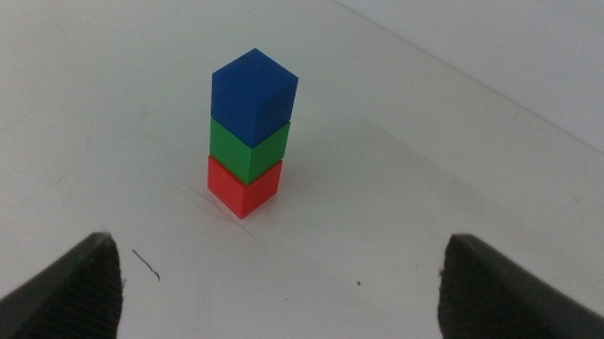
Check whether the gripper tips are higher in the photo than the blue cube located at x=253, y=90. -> No.
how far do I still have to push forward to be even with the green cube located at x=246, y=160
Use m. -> About 0.313 meters along the axis.
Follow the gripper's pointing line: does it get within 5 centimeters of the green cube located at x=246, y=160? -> No
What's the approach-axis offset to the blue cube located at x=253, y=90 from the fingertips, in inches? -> Still 11.7 inches.
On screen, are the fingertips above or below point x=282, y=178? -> In the photo, the fingertips are below point x=282, y=178.
